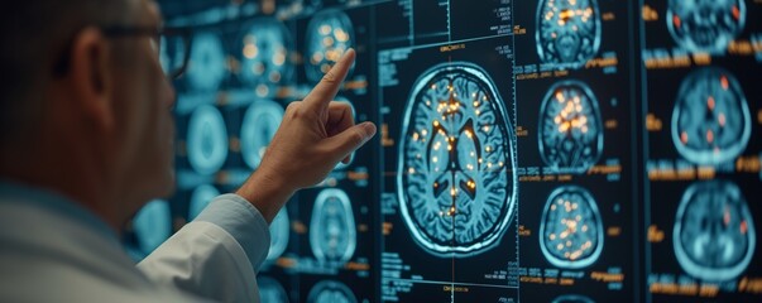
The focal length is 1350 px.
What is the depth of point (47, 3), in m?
1.085
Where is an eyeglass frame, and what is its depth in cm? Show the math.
Pixel: (138, 32)
Endpoints: (56, 61), (192, 38)
Apparent size = √((192 - 56)² + (61 - 38)²) = 138 px
True size ≈ 11.5 cm
Depth = focal length × true size / apparent size = 1350 × 11.5 / 138 = 112.5 cm
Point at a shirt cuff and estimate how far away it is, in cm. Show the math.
Pixel: (240, 225)
Endpoints: (214, 200), (267, 251)
Apparent size = √((267 - 214)² + (251 - 200)²) = 74 px
True size ≈ 8.3 cm
Depth = focal length × true size / apparent size = 1350 × 8.3 / 74 = 151.4 cm
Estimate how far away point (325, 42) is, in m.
1.821
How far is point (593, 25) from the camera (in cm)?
151.7
